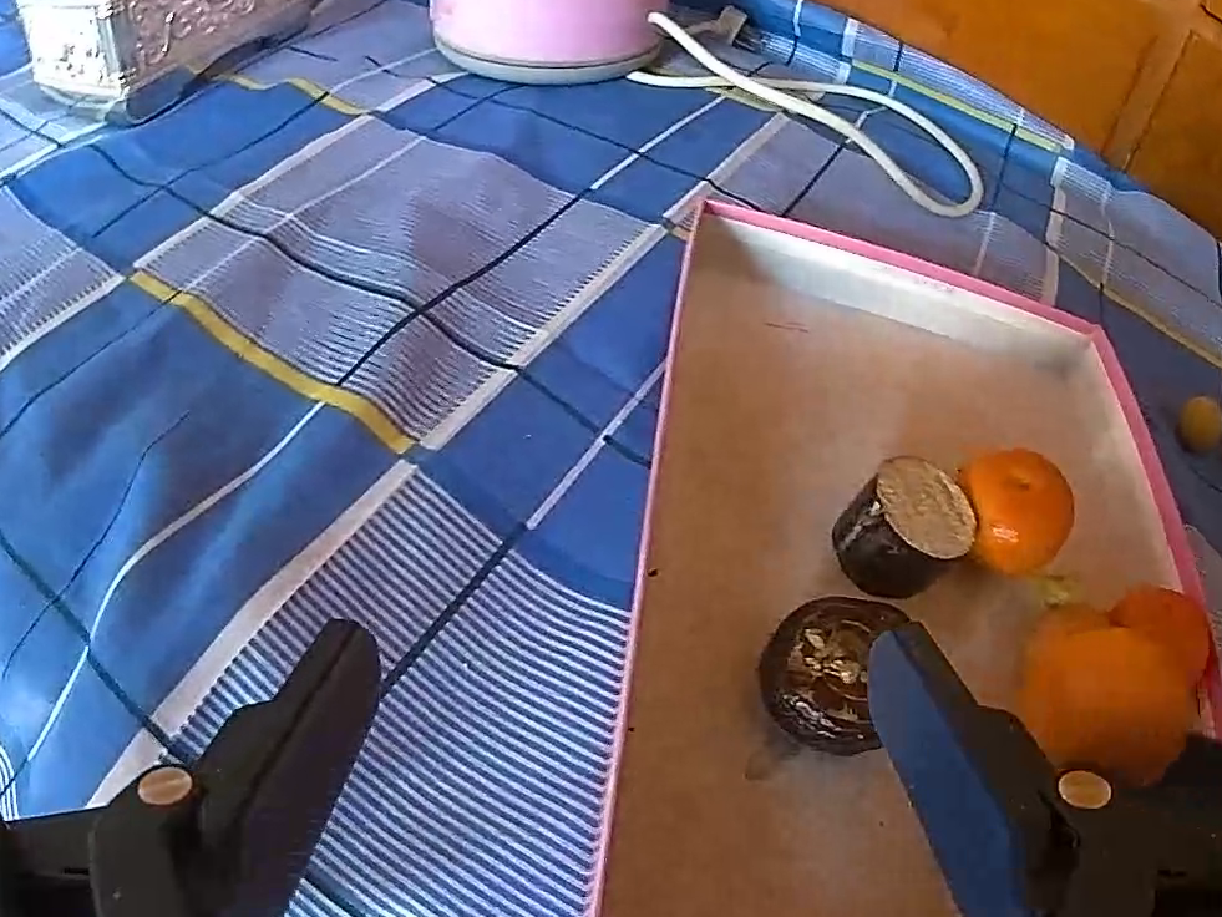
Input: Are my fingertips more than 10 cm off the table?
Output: no
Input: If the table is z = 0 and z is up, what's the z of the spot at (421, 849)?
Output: It's 0.0 cm up.
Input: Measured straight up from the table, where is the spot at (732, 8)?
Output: Its height is 2.0 cm.
